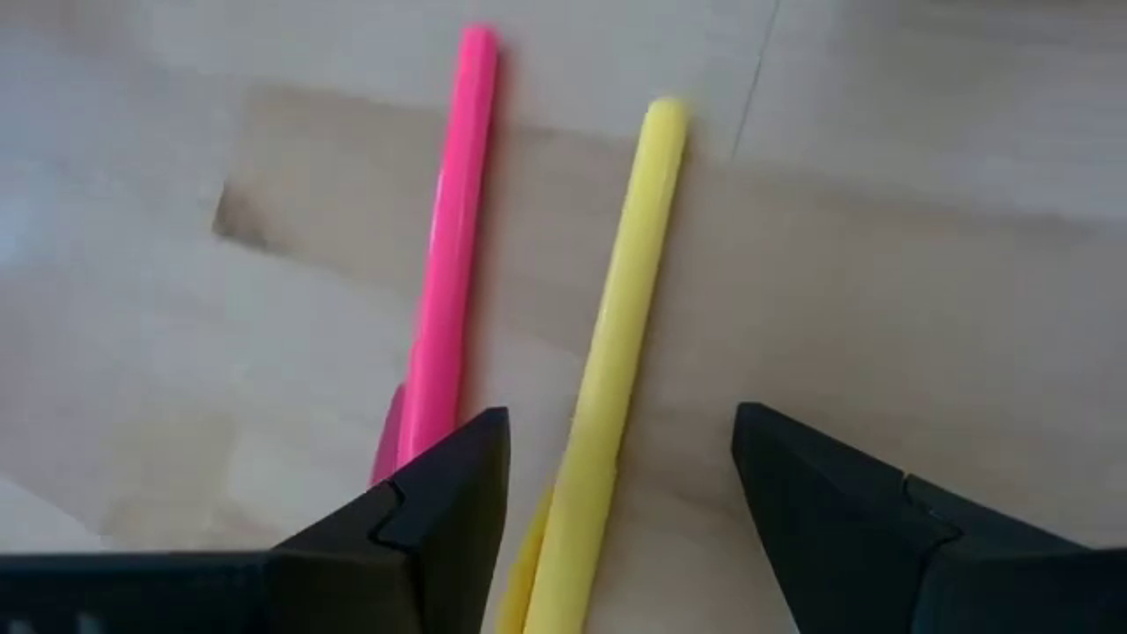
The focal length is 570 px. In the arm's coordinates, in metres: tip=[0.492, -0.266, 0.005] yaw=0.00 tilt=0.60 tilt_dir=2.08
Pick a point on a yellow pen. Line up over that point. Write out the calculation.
Yellow pen: pixel (604, 361)
Spot straight below the gripper: (620, 421)
Gap right in the picture ≈ -0.002 m
Gap up in the picture ≈ 0.012 m
Picture right, in the arm's axes = (cos(yaw), sin(yaw)) = (cos(0.00), sin(0.00)) = (1.000, 0.000)
Picture up, in the arm's axes = (-sin(yaw), cos(yaw)) = (0.000, 1.000)
Move = gap right × picture right + gap up × picture up = -0.002 × (1.000, 0.000) + 0.012 × (0.000, 1.000) = (-0.002, 0.012) m
New position = tip + move = (0.492, -0.266) + (-0.002, 0.012) = (0.490, -0.254) m
Distance to move = √((-0.002)² + 0.012²) = 0.012 m
Lined up before moving (within 0.02 m)? 0.012 < 0.02, so yes
